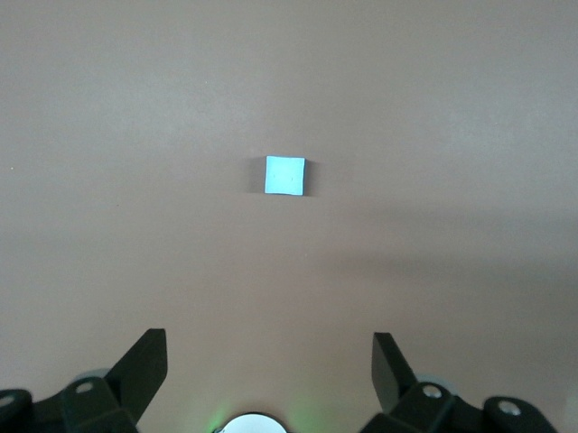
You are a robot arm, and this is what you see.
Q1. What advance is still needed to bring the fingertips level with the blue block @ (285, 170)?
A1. About 40.9 cm.

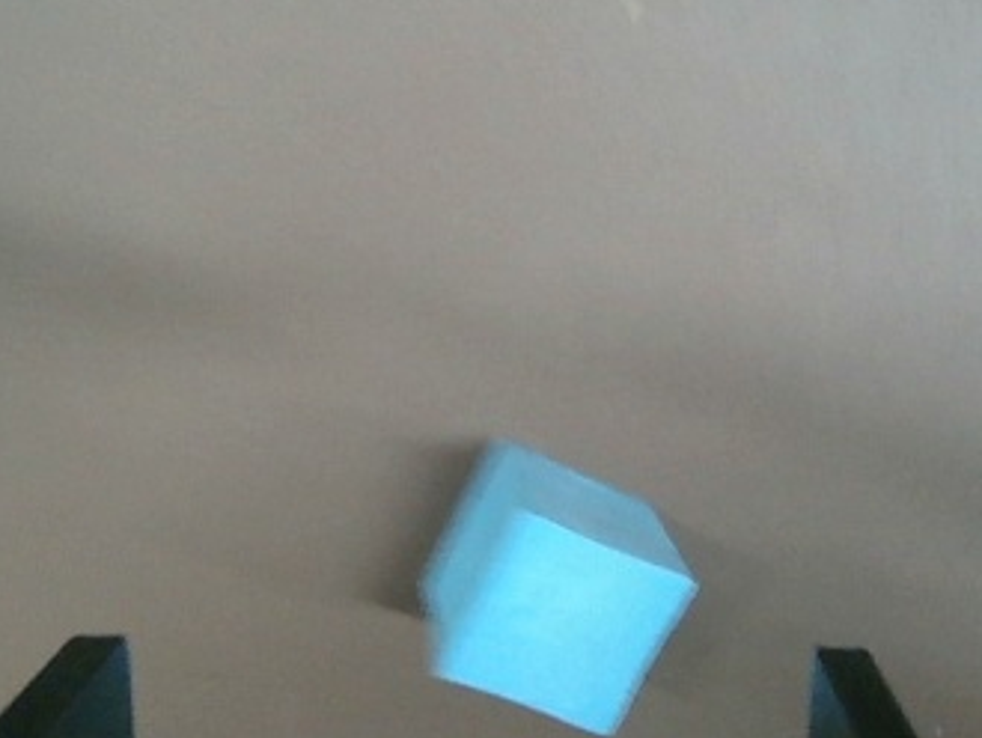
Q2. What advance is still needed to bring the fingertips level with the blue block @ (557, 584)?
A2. About 17.1 cm.

